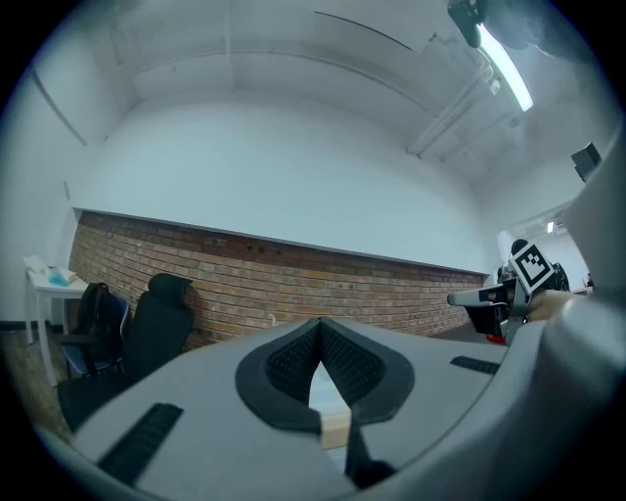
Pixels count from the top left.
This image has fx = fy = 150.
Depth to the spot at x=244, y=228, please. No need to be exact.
The spot at x=244, y=228 sits about 0.81 m away.
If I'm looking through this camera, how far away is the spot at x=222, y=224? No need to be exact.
Its depth is about 0.78 m.
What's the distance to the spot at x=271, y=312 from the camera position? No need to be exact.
The spot at x=271, y=312 sits about 0.87 m away.
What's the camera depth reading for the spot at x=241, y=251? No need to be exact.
I'd estimate 0.91 m.
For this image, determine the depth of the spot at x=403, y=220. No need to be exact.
Approximately 1.13 m.
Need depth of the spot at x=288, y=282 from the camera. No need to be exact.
Somewhere near 0.94 m.
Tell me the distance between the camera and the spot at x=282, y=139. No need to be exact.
About 1.02 m.
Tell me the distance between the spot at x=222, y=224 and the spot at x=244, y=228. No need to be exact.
That's roughly 0.14 m.
